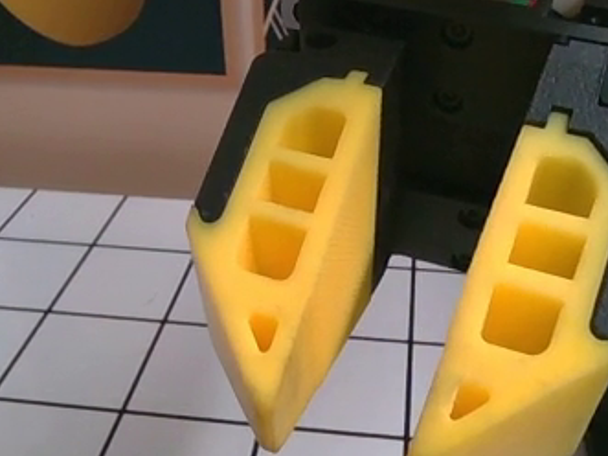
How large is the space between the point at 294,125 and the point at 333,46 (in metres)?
0.020

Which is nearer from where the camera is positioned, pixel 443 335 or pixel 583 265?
pixel 583 265

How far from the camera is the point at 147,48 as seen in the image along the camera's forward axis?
2.475 ft

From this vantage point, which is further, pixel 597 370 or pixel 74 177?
pixel 74 177

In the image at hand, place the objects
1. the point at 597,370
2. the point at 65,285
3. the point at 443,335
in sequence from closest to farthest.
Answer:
the point at 597,370
the point at 443,335
the point at 65,285

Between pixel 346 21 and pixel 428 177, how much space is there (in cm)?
4.1

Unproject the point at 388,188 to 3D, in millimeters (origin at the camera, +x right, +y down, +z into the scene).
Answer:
(18, -8, 159)

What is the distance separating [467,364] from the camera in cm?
10.7

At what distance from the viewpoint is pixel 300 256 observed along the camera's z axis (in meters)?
0.120

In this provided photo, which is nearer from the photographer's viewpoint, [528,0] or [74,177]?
[528,0]

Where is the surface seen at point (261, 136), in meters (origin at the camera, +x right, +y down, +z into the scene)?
(-0.007, -0.016, 0.132)

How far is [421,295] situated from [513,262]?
1.656ft

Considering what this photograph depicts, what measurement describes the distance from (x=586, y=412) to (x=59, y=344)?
52.0cm

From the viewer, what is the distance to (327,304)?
129 mm

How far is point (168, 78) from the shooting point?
767mm

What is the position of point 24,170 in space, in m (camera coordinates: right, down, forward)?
(-0.319, -0.065, 0.846)

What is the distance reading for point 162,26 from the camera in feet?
2.430

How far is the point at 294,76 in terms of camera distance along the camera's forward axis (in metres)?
0.137

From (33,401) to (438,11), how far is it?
1.536 feet

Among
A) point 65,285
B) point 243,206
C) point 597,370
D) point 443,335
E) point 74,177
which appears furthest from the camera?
point 74,177

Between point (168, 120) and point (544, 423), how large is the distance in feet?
2.354

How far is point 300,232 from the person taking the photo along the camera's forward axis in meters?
0.123

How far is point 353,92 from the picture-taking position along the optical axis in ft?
0.439
